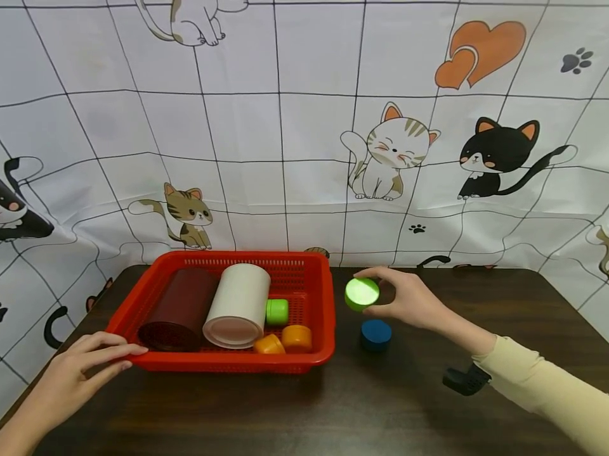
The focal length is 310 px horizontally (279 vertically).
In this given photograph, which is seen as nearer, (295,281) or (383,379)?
(383,379)

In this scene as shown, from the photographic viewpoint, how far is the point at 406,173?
1.735 ft

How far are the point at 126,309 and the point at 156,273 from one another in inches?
3.93

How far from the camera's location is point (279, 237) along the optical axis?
2.120 ft

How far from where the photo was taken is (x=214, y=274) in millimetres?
606

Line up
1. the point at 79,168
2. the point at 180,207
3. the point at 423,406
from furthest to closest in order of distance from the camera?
the point at 180,207, the point at 79,168, the point at 423,406

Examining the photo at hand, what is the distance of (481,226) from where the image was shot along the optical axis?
24.79 inches

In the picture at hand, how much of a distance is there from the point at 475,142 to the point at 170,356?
61.9 centimetres

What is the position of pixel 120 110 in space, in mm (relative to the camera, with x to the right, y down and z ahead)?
(-314, -221, 519)

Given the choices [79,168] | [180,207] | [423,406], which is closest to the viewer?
[423,406]

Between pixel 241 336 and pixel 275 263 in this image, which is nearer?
pixel 241 336

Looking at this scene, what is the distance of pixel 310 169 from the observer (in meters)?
0.55

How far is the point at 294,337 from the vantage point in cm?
51.6

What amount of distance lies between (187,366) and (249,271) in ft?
0.66

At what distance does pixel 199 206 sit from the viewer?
0.63m

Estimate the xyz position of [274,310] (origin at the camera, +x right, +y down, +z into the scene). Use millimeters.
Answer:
(-56, 168, 560)

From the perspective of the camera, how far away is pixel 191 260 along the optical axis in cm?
63.8

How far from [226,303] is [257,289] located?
64mm

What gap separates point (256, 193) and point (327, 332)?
0.30 meters

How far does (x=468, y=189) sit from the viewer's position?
22.84 inches

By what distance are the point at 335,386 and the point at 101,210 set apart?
22.22 inches

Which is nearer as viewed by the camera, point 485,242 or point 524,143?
point 524,143

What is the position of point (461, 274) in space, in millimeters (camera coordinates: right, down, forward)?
(382, 125, 746)
